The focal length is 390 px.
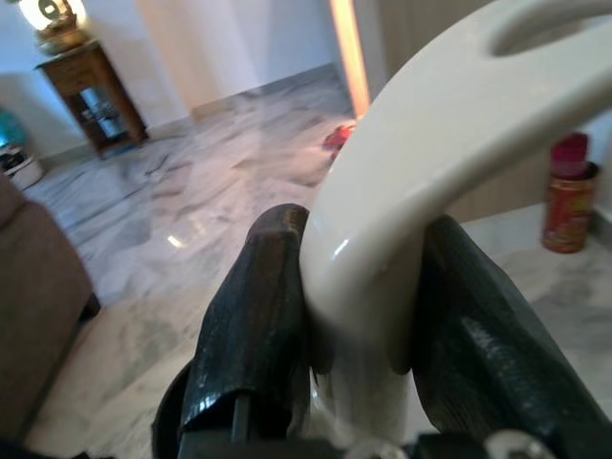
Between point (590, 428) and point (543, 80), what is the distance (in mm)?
57

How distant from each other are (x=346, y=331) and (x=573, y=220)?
3.479 feet

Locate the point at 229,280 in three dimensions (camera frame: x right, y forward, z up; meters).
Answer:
(-0.015, 0.073, -0.011)

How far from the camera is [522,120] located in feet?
0.20

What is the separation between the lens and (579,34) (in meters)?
0.06

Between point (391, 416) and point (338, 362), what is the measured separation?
28 mm

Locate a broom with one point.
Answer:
(382,240)

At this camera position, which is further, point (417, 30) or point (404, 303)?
point (417, 30)

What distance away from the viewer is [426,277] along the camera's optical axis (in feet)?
0.22

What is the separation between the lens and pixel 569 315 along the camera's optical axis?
86.3 cm

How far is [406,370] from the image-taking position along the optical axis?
0.07 meters

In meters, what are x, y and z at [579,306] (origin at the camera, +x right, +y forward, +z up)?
(0.619, 0.870, -0.189)

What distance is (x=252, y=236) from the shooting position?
8.2 cm

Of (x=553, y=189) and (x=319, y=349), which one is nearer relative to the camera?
(x=319, y=349)

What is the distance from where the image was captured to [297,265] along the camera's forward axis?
0.228 feet

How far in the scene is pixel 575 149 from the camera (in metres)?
0.85
